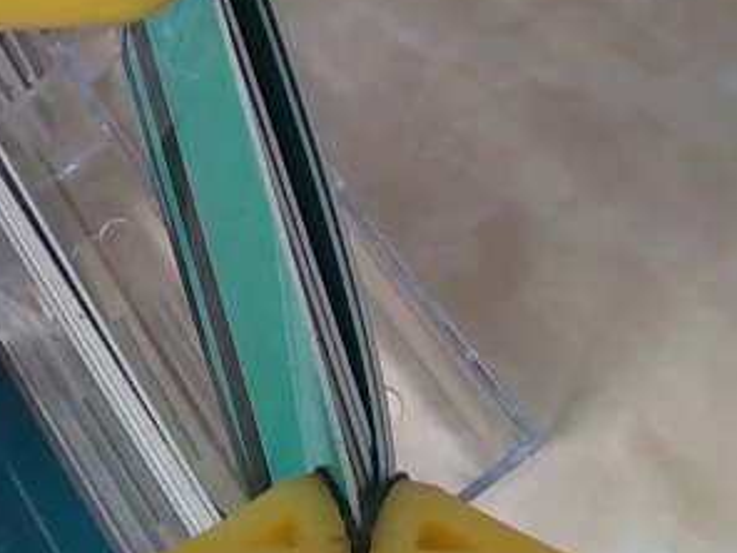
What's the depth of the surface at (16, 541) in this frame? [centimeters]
approx. 19.4 cm

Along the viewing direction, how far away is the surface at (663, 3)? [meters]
approx. 0.229 m

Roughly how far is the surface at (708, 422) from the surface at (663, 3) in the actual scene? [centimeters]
approx. 9.7 cm

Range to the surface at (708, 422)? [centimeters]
approx. 21.1 cm

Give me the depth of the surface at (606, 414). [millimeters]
approx. 215 mm

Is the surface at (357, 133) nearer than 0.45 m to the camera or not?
yes

